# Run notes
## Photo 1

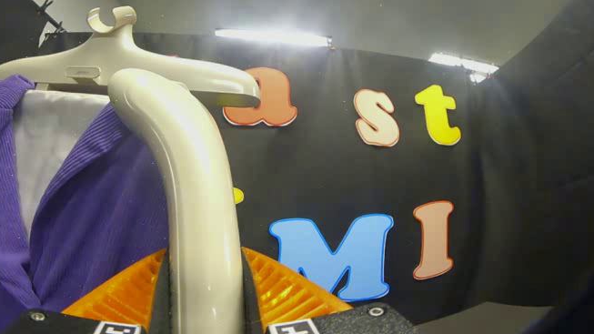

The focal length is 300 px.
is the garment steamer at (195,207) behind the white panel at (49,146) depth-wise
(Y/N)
N.

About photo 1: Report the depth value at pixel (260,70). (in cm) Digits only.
91.4

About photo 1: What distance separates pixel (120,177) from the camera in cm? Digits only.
20.4

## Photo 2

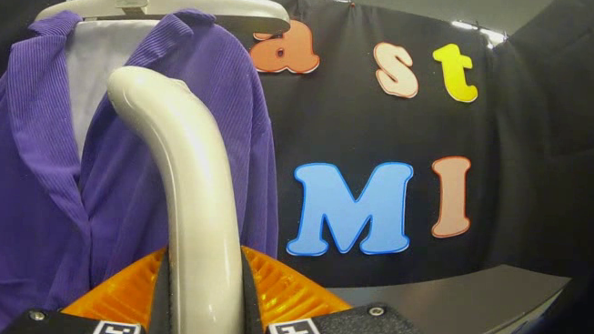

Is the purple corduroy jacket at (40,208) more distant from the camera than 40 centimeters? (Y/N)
N.

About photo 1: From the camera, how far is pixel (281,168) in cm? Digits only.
80.7

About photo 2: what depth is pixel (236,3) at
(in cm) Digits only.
29.5

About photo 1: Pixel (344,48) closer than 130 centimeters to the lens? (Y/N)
Y.

